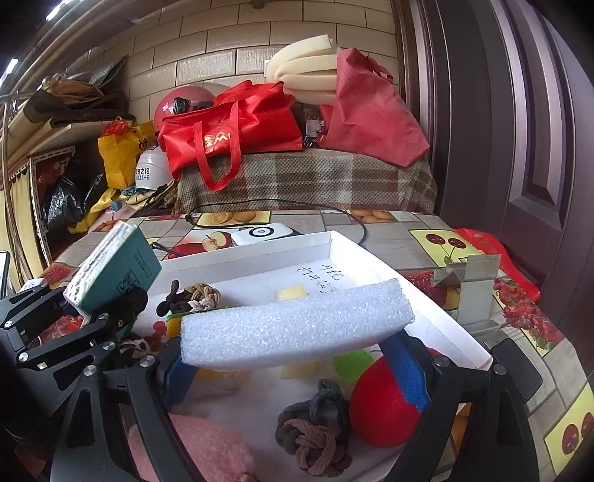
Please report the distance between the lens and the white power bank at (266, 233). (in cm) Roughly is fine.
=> About 36 cm
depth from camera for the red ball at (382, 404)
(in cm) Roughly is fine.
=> About 9 cm
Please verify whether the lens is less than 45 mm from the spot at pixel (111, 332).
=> No
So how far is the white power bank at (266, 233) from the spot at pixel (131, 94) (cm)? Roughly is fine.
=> About 103 cm
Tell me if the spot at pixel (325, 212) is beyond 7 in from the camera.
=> Yes
